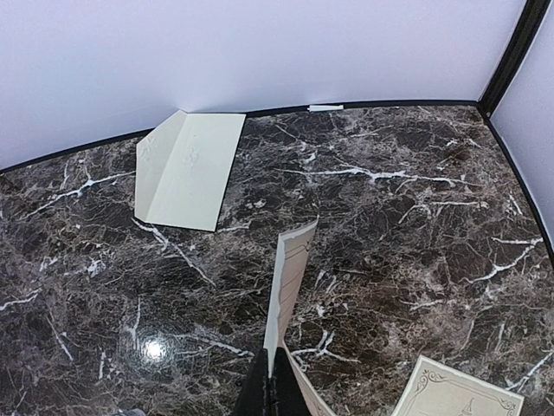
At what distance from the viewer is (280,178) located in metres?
0.426

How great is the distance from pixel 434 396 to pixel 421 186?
0.952 feet

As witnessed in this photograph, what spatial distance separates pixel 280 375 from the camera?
0.074m

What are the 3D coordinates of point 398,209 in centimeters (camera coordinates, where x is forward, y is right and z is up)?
(38.7, 18.0, -0.1)

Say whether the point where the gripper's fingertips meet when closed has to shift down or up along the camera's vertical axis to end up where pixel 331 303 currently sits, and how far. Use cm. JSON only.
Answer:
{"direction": "down", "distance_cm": 6.1}

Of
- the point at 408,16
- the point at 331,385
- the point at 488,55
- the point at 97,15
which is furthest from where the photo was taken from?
the point at 488,55

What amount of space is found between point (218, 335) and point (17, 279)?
38.0 cm

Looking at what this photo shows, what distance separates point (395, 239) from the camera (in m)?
0.368

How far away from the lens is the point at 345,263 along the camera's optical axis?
359 mm

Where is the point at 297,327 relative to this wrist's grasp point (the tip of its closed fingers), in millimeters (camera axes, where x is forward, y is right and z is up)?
(232, 33, -85)

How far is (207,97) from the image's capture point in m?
0.478

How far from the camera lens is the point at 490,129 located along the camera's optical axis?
17.71 inches

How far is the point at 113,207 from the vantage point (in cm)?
42.7

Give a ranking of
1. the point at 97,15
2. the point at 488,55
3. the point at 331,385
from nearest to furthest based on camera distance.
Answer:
the point at 331,385 → the point at 97,15 → the point at 488,55

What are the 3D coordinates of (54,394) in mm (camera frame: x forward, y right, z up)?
(288, -305, -265)

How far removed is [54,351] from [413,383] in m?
0.484

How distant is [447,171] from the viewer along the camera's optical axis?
1.349 ft

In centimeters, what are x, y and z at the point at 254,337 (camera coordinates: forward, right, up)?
(32.5, -1.7, -15.0)

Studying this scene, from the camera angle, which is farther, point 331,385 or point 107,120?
point 107,120

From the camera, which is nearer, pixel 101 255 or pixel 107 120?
pixel 101 255

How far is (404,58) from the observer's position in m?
0.427

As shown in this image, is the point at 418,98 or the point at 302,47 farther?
the point at 418,98

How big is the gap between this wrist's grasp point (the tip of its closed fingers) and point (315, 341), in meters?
0.251

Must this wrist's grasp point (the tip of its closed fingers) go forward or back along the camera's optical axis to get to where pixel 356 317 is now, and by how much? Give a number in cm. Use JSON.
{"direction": "forward", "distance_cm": 23.2}

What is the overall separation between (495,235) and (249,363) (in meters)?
0.387

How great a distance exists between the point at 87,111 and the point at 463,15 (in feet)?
2.224

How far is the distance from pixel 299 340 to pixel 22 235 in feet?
1.679
